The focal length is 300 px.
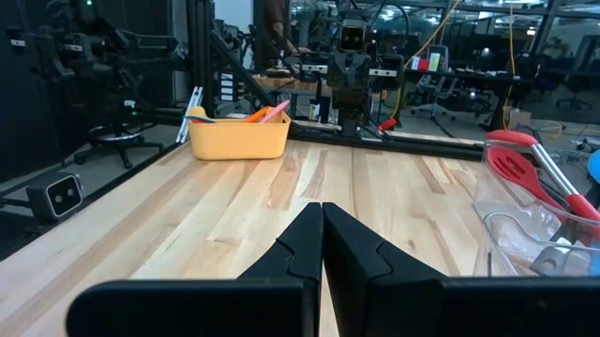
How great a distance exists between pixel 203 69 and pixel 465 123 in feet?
12.966

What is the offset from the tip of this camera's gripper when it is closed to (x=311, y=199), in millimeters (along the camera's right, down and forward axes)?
(11, 31, 380)

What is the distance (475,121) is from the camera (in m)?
3.934

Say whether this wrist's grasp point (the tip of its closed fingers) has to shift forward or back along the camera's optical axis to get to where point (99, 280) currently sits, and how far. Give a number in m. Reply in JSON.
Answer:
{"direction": "forward", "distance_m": 0.193}

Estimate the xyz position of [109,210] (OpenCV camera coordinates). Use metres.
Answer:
(-0.261, 0.057, 0.417)

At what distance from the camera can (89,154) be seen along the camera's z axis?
104.02 inches

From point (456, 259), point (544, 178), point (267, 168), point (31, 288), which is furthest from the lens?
point (267, 168)

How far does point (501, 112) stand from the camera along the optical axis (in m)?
3.728

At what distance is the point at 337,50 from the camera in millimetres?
569

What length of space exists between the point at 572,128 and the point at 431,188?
4491 mm

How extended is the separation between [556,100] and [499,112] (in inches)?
26.92

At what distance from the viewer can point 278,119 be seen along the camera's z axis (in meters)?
0.690

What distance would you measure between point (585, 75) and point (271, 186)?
15.420 ft

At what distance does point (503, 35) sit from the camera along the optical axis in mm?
3461

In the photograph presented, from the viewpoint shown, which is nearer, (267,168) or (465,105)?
(267,168)

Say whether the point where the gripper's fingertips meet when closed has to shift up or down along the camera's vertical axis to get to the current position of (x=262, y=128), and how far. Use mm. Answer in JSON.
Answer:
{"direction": "up", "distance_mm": 99}

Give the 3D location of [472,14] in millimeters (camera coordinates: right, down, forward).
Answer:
(1986, -1762, 3427)

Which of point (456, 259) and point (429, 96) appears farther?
point (429, 96)

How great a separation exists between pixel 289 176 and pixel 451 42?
379.1 centimetres

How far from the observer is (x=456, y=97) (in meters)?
3.747

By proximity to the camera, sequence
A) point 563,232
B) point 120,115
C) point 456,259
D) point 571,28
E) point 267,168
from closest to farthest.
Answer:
point 563,232
point 456,259
point 267,168
point 120,115
point 571,28

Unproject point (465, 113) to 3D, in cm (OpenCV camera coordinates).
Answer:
(219.1, -72.7, 396.8)

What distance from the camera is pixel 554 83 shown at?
360.8 centimetres

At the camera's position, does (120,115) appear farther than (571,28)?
No

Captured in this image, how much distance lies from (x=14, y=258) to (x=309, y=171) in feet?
1.419

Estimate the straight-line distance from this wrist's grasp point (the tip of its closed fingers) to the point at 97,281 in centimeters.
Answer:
30.1

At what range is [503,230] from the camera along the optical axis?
31.0cm
